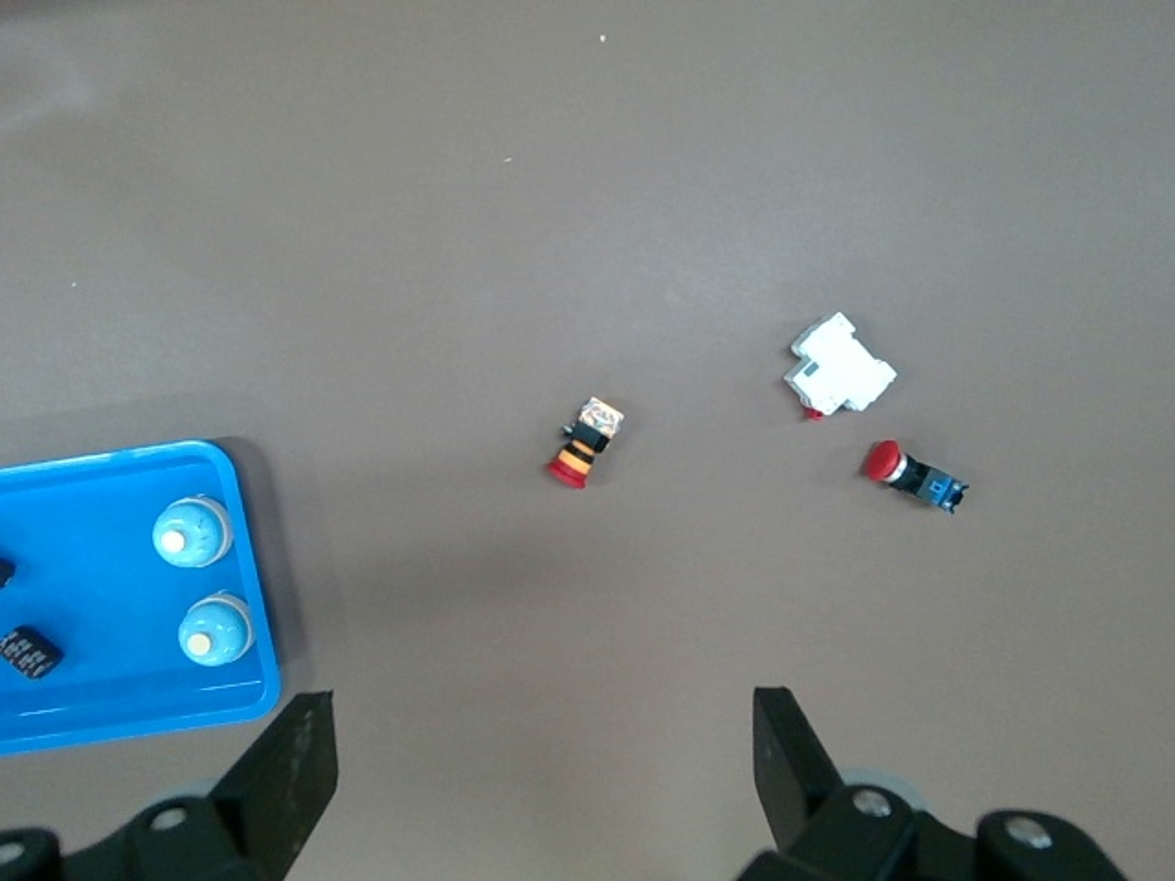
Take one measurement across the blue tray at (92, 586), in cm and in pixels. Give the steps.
True span ≈ 26.4 cm
Edge pixels: (103, 454), (143, 734)
Span in the image = sqrt((143 - 103)^2 + (734 - 454)^2) = 283 px
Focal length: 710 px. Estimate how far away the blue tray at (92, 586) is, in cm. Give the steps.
Depth = focal length * true span / span in the image = 710 * 26.4 / 283 = 66.2 cm
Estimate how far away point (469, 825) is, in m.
0.689
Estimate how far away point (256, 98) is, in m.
0.608
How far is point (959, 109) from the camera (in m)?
0.594
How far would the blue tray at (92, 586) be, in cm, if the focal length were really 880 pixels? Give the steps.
Depth = focal length * true span / span in the image = 880 * 26.4 / 283 = 82.1 cm
